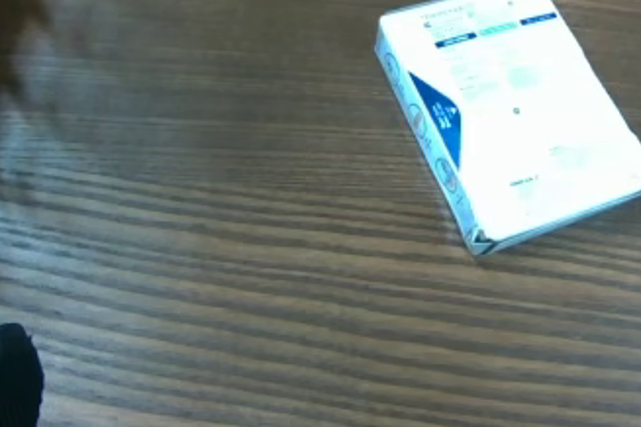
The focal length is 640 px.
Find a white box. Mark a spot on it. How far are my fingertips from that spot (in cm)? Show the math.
Where the fingertips would meet: at (365, 358), depth: about 9.5 cm
White box: at (536, 153), depth: about 24.9 cm
Forward = object depth - fingertip depth = 24.9 - 9.5 = 15.4 cm
Right of the fingertips: about 6.5 cm
Down from the fingertips: about -2.6 cm
Distance = sqrt(forward^2 + right^2 + down^2) = sqrt(15.4^2 + 6.5^2 + (-2.6)^2) = 16.9 cm
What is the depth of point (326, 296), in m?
0.239
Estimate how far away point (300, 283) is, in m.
0.241
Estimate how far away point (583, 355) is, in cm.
23.8
